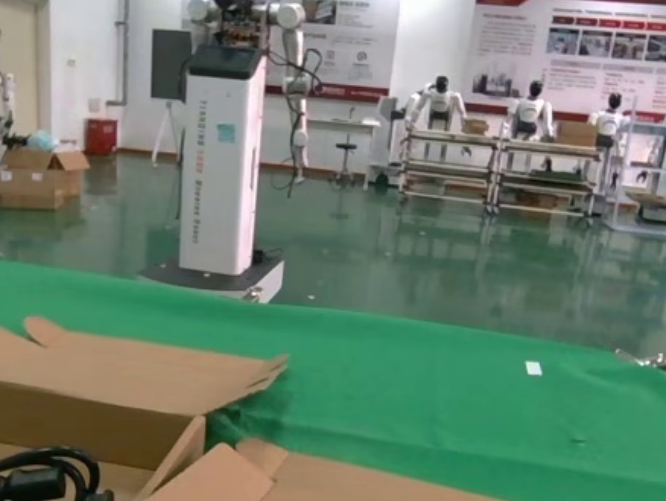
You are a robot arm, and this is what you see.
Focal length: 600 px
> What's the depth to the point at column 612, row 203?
5965 mm
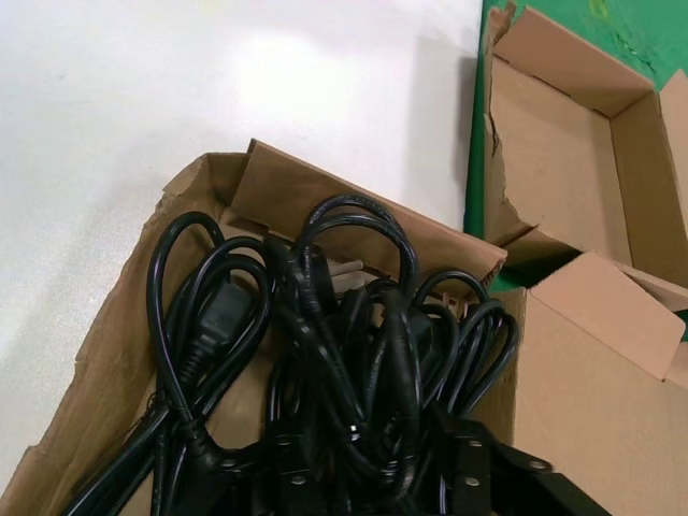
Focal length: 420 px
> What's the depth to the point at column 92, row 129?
266 mm
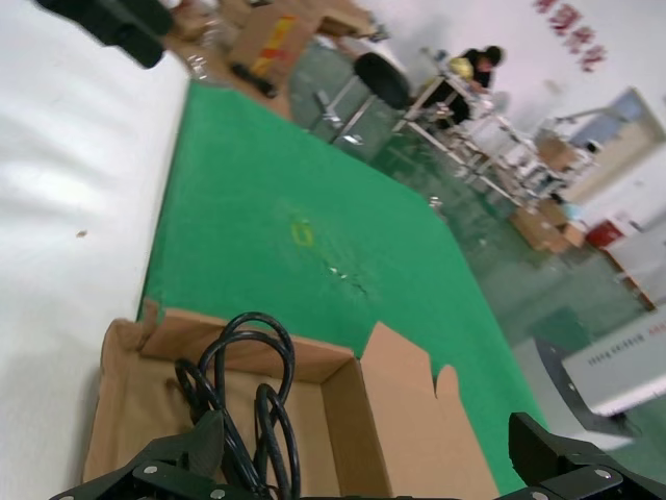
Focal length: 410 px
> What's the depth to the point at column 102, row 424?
223 mm
